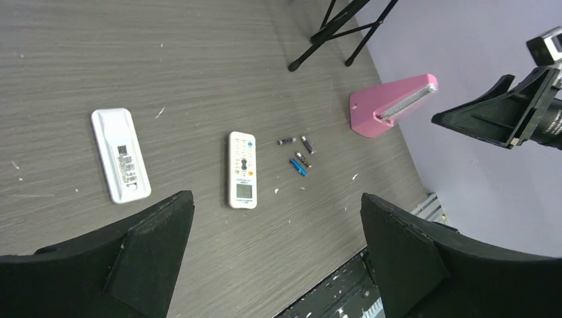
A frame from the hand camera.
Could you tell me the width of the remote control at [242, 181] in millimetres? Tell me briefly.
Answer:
It measures about 47 mm.
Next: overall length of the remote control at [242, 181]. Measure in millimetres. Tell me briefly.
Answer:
Approximately 130 mm.
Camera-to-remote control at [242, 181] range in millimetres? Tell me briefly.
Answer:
477 mm from the camera.
